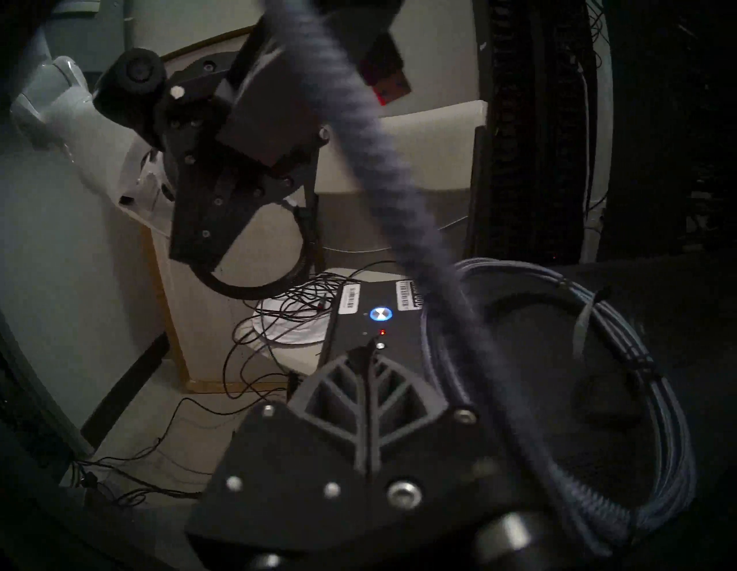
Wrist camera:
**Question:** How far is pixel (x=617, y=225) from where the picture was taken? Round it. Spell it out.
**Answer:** thirty-five centimetres

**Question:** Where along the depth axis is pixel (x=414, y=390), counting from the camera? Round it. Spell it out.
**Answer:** nine centimetres

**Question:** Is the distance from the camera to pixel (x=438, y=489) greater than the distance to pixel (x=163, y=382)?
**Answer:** no

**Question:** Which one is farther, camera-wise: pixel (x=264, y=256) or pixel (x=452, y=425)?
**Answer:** pixel (x=264, y=256)

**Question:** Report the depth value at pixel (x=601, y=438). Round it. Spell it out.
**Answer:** eleven centimetres

